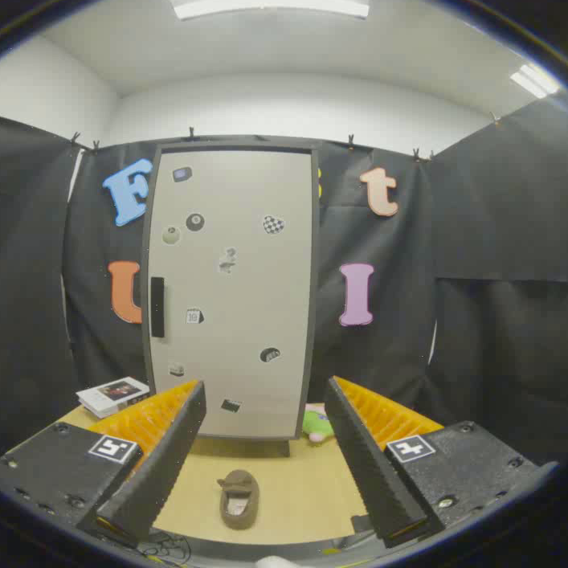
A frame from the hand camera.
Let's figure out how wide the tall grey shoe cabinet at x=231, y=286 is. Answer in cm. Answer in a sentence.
The real-world width of the tall grey shoe cabinet at x=231, y=286 is close to 41.9 cm.

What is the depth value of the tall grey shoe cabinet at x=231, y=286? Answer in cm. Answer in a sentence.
The tall grey shoe cabinet at x=231, y=286 lies at roughly 58.5 cm from the camera.

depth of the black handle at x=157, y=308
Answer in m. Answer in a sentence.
The camera sees the black handle at x=157, y=308 at a depth of 0.575 m.

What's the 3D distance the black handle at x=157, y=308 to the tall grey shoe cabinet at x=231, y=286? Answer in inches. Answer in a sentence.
Going straight from the black handle at x=157, y=308 to the tall grey shoe cabinet at x=231, y=286 covers 7.2 in.

